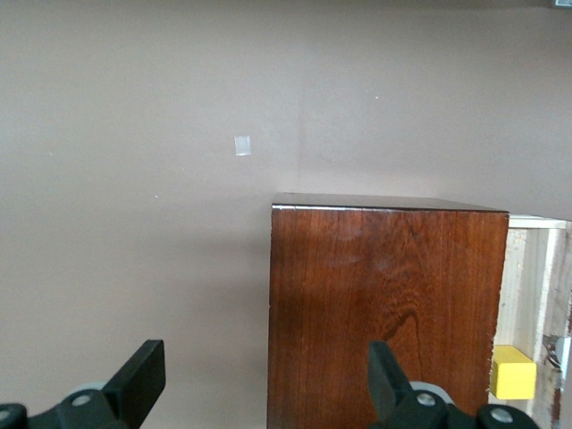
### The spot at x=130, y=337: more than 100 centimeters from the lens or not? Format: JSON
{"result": false}

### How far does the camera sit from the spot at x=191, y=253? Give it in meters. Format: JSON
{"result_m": 0.586}

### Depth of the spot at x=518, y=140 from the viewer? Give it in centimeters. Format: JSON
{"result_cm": 56.3}

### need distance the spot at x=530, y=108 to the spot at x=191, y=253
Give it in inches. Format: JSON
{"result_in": 23.8}

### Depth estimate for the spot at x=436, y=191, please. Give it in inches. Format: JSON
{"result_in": 22.6}

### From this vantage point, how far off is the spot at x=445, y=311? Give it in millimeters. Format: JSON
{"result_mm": 382}

